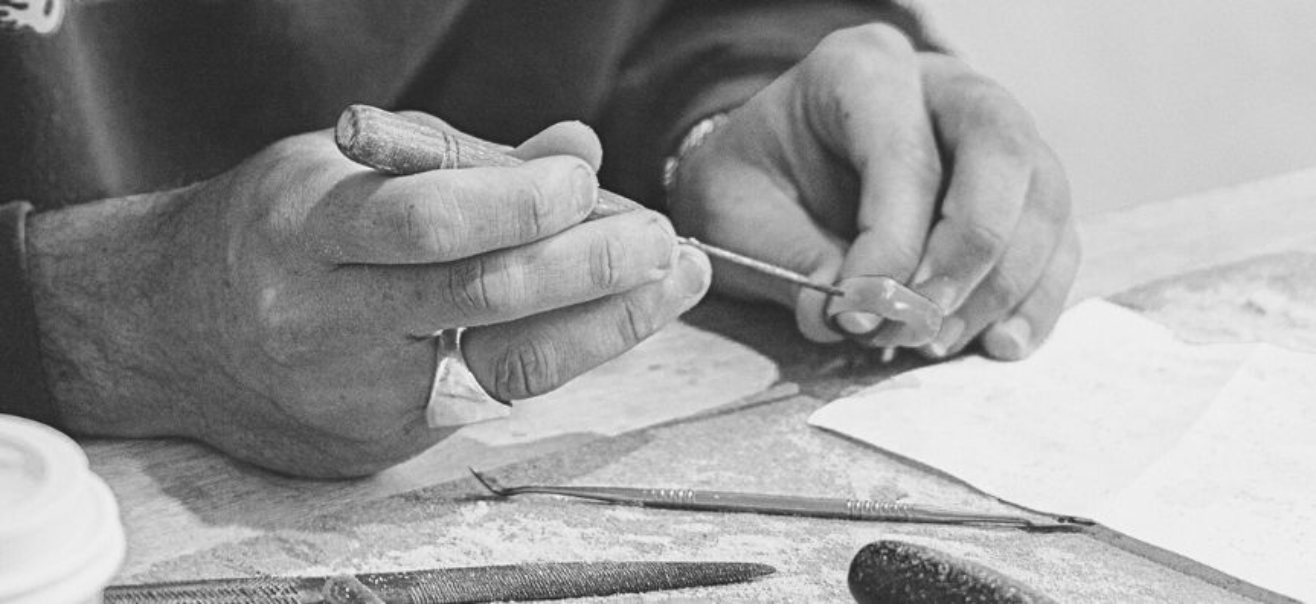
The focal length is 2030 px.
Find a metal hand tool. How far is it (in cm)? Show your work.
Position in the image: (784, 505)
Edge pixels: (468, 469), (1091, 523)
Apparent span = √((1091 − 468)² + (523 − 469)²) = 625 px
Physical span ≈ 15.4 cm
Distance = focal length × physical span ÷ apparent span = 2030 × 15.4 ÷ 625 = 50.0 cm
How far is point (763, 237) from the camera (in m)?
0.654
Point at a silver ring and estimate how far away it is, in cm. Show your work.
Position in the image: (458, 388)
Edge pixels: (439, 331), (470, 423)
Apparent span = √((470 − 439)² + (423 − 331)²) = 97 px
Physical span ≈ 2.4 cm
Distance = focal length × physical span ÷ apparent span = 2030 × 2.4 ÷ 97 = 50.2 cm
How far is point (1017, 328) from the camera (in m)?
0.616
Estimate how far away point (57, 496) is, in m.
0.326
